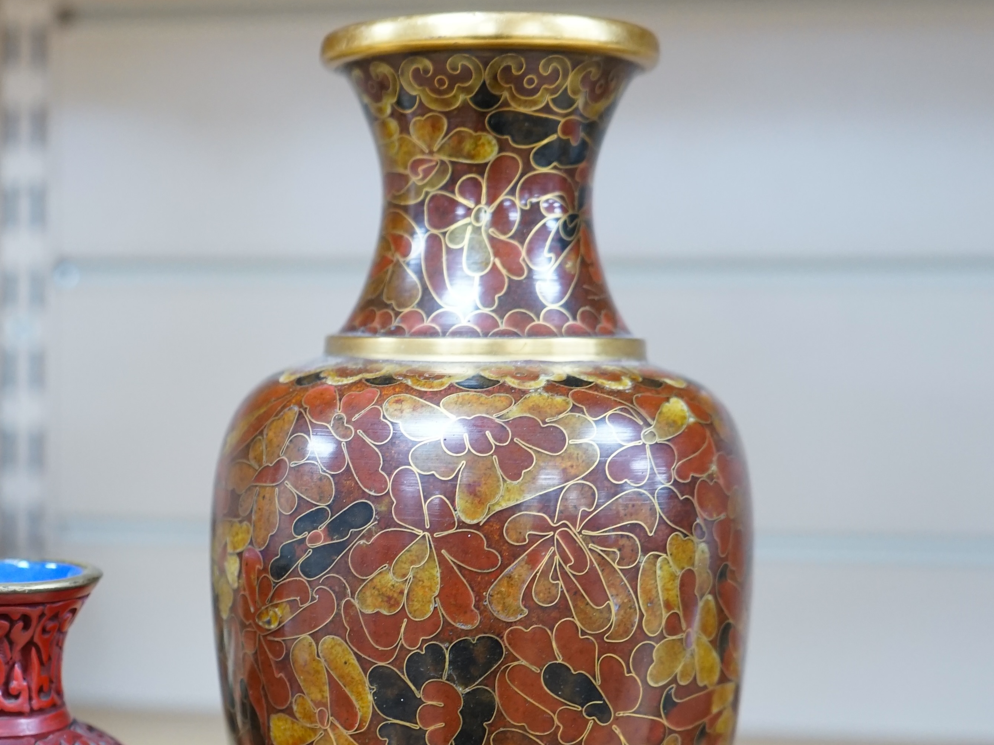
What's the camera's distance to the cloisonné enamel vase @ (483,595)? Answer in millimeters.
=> about 471 mm
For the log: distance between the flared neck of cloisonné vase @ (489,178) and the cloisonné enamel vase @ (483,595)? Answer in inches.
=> about 3.8 in
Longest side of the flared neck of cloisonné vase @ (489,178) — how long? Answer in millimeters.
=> about 69 mm
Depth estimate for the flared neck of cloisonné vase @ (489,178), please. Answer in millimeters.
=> about 506 mm
